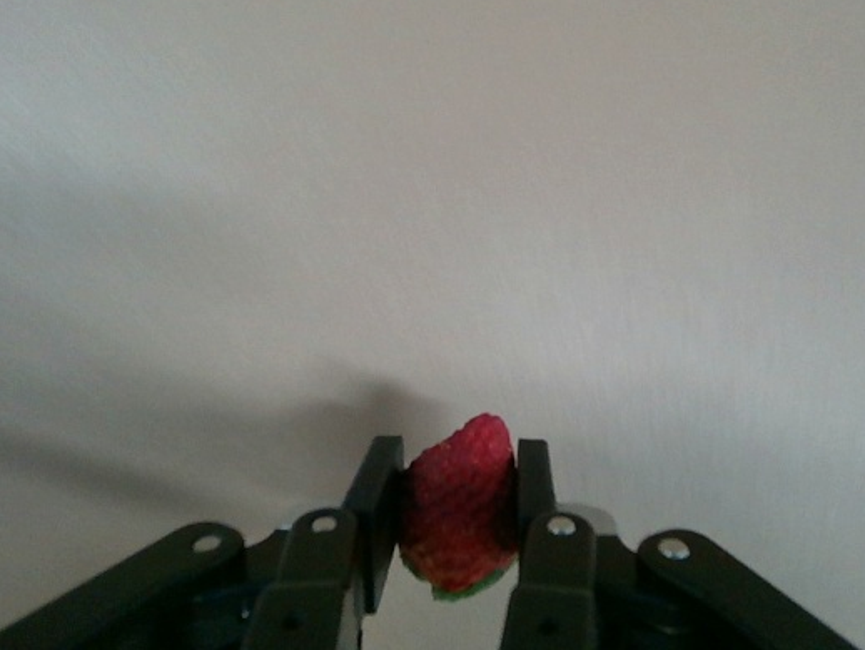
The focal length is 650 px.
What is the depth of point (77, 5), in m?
0.176
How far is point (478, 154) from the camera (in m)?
0.199
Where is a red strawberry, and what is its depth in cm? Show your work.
Pixel: (458, 508)
Opposite edges: (455, 434), (459, 597)
Span in pixels = sqrt((459 - 455)**2 + (597 - 434)**2) = 163 px
Real span ~ 3.3 cm
Distance = focal length * real span / span in pixels = 650 * 3.3 / 163 = 13.2 cm
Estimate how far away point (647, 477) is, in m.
0.206
